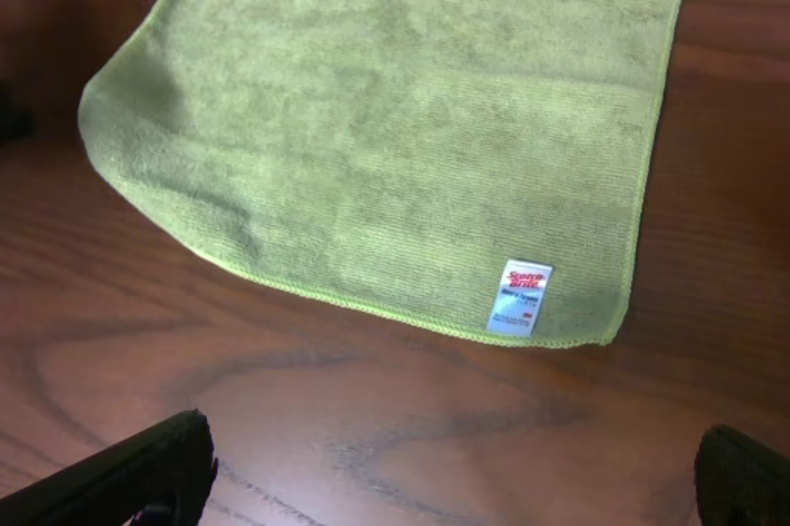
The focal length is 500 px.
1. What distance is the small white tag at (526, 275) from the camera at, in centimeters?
It's about 23.7 centimeters away.
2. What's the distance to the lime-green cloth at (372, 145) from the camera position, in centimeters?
Looks like 26.6 centimeters.
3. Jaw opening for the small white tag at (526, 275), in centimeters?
Best guess: 2.0 centimeters.
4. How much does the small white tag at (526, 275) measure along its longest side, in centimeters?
around 3.5 centimeters
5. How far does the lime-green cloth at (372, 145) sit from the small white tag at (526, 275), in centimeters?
approx 10.7 centimeters
